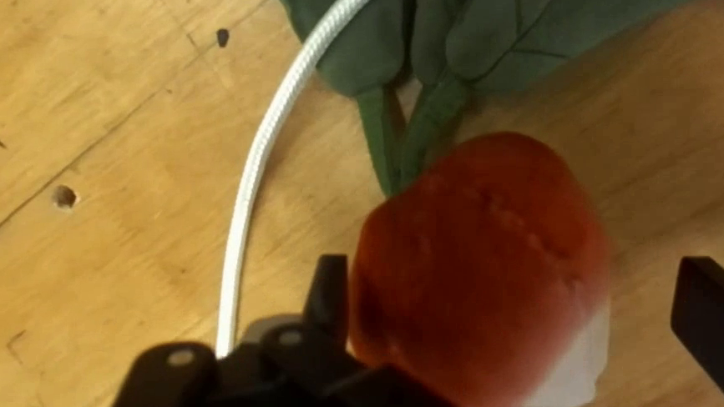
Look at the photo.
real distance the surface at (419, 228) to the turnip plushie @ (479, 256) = 1.6 cm.
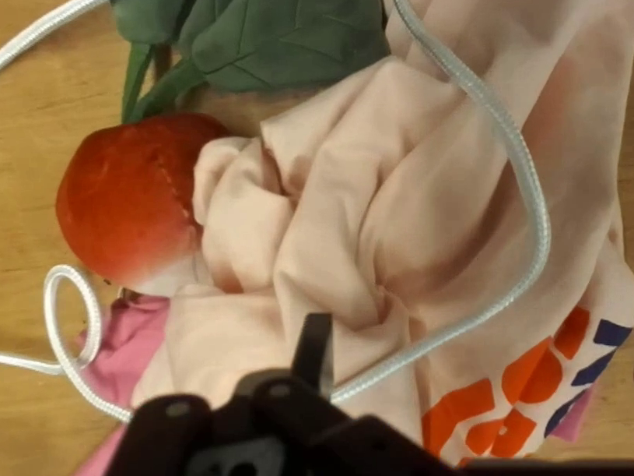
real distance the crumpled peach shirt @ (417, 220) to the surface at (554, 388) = 8.6 cm.
